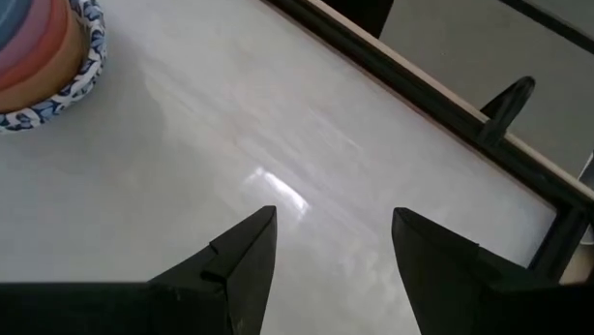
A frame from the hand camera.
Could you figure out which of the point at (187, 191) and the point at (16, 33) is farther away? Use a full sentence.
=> Comparing the point at (187, 191) with the point at (16, 33), the object at greater depth is the point at (187, 191).
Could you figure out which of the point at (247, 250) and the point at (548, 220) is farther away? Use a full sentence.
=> Comparing the point at (247, 250) with the point at (548, 220), the object at greater depth is the point at (548, 220).
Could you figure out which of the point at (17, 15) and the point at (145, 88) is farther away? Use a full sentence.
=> Comparing the point at (17, 15) with the point at (145, 88), the object at greater depth is the point at (145, 88).
